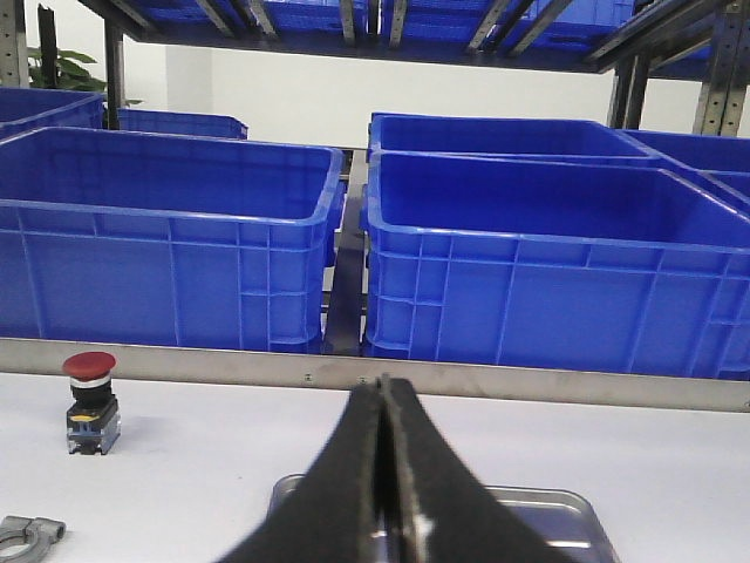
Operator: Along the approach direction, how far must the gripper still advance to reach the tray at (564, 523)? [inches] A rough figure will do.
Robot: The tray at (564, 523): 9 inches.
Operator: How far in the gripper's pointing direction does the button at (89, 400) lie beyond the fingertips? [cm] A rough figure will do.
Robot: 29 centimetres from the fingertips.
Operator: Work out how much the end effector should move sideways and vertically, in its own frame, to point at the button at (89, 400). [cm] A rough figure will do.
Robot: In the tool frame, pointing the fingers straight at the button at (89, 400) calls for a shift of 23 centimetres to the left and 19 centimetres down.
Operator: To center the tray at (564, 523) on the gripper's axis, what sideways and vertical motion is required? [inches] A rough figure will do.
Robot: The sideways and vertical offset from the gripper's axis to the tray at (564, 523) is 5 inches to the right and 10 inches down.
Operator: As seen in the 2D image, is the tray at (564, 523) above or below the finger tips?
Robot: The tray at (564, 523) appears below the finger tips in the 2D image.
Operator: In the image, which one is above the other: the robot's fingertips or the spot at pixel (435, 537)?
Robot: In the image, the robot's fingertips are above the spot at pixel (435, 537).
